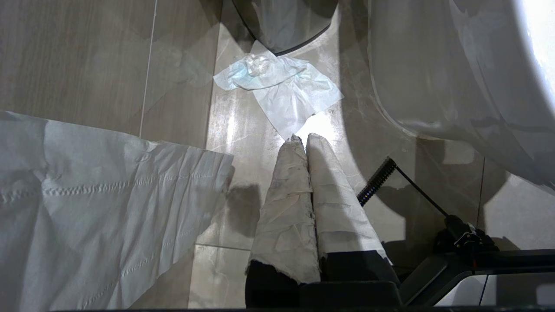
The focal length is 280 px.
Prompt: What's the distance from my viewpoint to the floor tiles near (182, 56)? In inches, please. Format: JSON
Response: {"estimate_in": 17.5}

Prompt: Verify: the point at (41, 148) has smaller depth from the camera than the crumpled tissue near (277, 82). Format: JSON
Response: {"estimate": true}

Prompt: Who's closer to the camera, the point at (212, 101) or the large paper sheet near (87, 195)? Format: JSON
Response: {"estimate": "large paper sheet near (87, 195)"}

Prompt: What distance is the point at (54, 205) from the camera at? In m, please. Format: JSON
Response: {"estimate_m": 0.094}

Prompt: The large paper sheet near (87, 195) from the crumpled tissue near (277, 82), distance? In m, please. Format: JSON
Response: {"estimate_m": 0.540}

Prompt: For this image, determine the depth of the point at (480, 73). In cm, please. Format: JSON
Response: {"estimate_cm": 25.5}

